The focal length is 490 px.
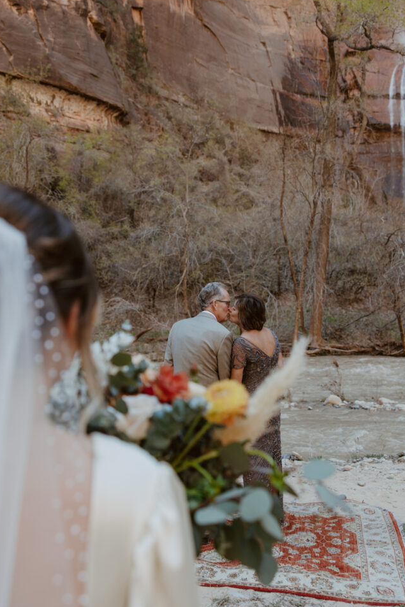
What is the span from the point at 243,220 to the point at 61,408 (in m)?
17.6

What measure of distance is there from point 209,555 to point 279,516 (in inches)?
104

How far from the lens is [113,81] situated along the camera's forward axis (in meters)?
22.1

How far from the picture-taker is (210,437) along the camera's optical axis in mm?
1178

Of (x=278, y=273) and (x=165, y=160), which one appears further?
(x=165, y=160)

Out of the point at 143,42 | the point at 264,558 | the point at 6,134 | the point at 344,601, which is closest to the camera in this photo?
the point at 264,558

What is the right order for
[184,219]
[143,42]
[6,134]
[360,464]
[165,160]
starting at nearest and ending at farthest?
[360,464] → [184,219] → [6,134] → [165,160] → [143,42]

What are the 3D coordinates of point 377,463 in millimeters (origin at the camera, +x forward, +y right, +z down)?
(5933, 2135, 1953)

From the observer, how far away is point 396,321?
1559 cm

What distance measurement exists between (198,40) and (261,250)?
15.9 m

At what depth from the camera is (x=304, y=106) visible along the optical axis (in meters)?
28.5

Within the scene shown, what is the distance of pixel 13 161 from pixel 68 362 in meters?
16.6

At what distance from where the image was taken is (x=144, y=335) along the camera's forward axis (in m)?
14.8

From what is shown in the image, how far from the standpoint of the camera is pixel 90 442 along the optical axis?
863 mm

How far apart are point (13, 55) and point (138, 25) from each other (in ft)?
28.0

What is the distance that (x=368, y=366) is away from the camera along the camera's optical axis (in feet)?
41.0

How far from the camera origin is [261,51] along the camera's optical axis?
28558mm

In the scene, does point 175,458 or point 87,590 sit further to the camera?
point 175,458

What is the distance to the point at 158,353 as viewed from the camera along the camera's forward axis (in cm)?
1362

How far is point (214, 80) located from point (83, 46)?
8.63 m

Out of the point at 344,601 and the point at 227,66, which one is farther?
the point at 227,66

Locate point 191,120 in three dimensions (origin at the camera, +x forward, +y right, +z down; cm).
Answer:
(2493, -59, -931)

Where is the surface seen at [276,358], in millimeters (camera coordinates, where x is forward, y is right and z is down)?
(3840, 582, 435)
